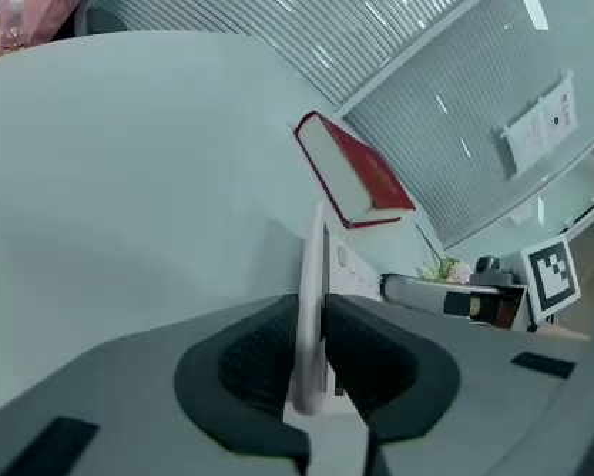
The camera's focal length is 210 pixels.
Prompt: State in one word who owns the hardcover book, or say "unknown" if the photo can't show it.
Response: Unknown

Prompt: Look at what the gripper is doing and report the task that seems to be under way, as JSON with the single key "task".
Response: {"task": "gripping a thin white object at a white table"}

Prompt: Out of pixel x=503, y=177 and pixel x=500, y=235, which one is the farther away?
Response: pixel x=500, y=235

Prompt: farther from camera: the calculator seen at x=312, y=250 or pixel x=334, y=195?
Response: pixel x=334, y=195

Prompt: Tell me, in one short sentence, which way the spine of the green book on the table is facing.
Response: The book on the table has a red cover, not a green one.

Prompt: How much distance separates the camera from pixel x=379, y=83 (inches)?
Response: 22.2 inches

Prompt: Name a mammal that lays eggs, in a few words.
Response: The duck-billed platypus

